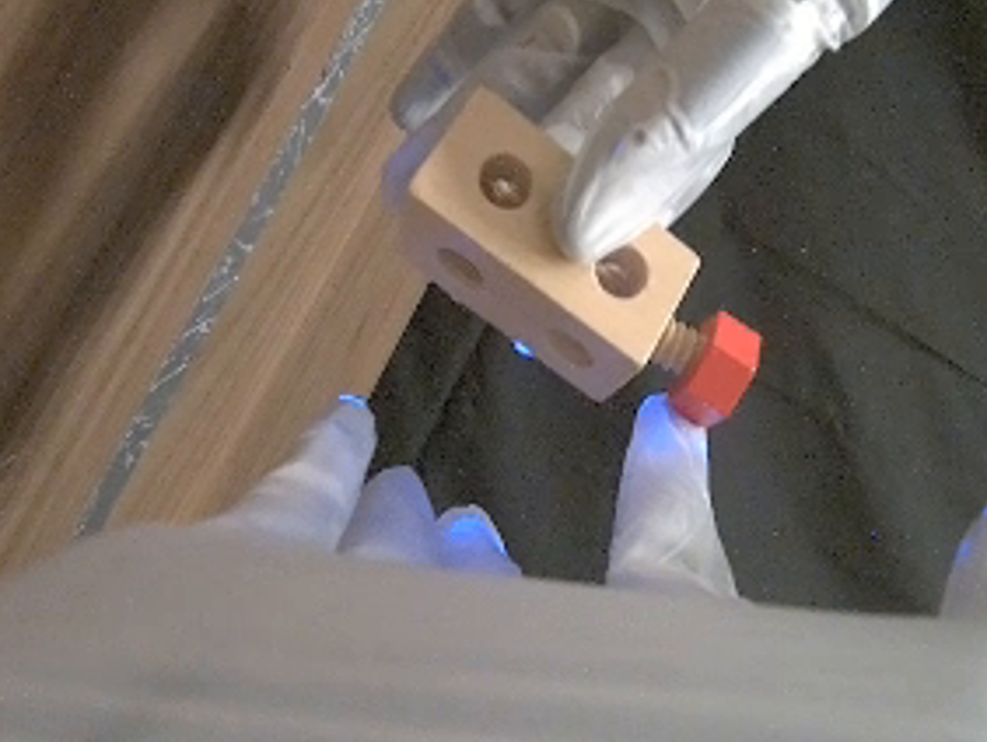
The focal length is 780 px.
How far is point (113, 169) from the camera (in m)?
0.235
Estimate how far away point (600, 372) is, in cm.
17.5
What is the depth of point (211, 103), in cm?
26.2
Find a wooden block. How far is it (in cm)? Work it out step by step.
Position in the image: (572, 309)
Edge pixels: (427, 158), (657, 341)
Size in the image = √((657 − 427)² + (341 − 158)²) = 294 px
Physical size ≈ 6.1 cm
Distance from the camera = focal length × physical size / size in the image = 780 × 6.1 / 294 = 16.2 cm
